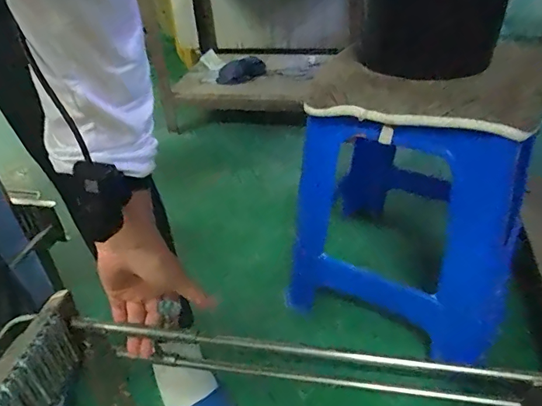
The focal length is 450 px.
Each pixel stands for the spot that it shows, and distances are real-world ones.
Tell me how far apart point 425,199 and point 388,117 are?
426 mm

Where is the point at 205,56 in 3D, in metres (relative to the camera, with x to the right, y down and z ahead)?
(-0.217, -0.488, 1.502)

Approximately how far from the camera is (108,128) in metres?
0.382

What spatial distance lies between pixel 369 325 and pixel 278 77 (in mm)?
882

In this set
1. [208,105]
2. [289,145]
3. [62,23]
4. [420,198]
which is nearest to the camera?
[62,23]

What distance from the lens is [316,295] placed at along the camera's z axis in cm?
82.6

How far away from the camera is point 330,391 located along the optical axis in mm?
701

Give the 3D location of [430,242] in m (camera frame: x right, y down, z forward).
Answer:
(0.339, 0.084, 0.953)

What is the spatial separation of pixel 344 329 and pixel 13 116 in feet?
1.973

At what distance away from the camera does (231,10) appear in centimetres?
160.6

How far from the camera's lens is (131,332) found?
20.36 inches

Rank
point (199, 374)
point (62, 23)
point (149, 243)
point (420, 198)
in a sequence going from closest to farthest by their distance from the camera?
point (62, 23), point (149, 243), point (199, 374), point (420, 198)

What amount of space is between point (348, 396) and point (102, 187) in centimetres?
51.1

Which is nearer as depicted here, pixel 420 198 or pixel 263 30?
pixel 420 198

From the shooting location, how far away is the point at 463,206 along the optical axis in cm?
60.1

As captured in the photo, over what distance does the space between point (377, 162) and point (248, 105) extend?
0.585 m

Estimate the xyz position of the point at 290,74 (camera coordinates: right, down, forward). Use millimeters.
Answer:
(61, -397, 1386)

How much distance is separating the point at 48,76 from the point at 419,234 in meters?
0.799

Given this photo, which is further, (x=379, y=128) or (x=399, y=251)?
(x=399, y=251)

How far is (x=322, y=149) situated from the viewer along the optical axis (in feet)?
2.145

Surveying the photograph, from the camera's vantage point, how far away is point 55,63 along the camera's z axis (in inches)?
13.39

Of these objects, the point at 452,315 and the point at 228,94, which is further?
the point at 228,94

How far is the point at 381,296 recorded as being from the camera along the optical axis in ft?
2.481
